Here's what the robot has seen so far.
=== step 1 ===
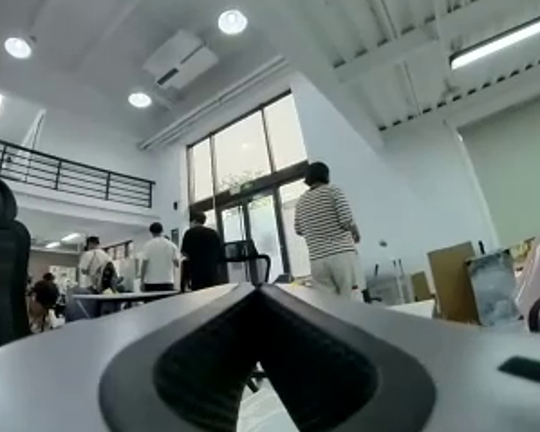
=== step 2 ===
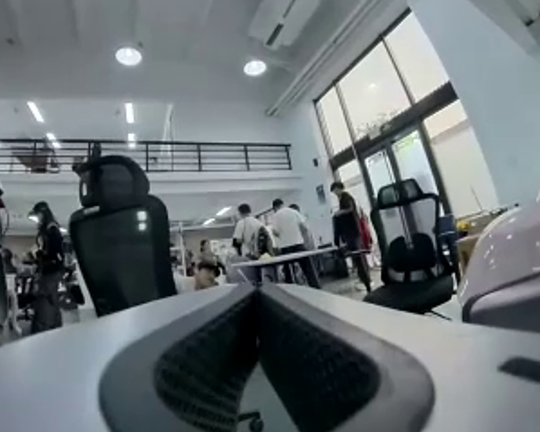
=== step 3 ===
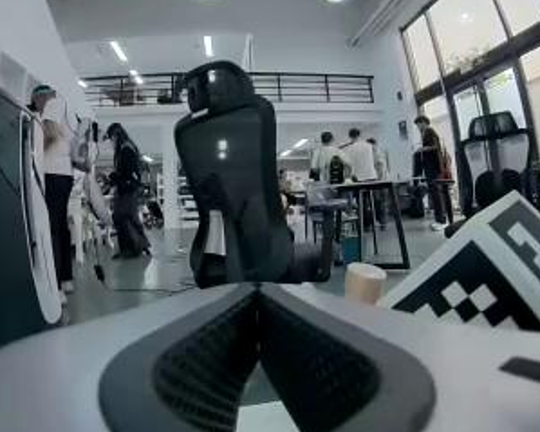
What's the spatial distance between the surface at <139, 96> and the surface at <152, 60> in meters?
1.07

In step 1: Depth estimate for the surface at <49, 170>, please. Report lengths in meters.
4.82

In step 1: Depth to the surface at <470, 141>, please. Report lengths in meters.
3.41

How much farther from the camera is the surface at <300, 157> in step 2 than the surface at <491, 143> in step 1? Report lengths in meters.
3.39

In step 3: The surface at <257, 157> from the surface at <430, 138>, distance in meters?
4.38

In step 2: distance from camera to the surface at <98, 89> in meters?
4.91

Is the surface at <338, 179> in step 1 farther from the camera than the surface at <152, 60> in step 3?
No

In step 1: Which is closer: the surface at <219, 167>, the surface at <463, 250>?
surface at <463, 250>

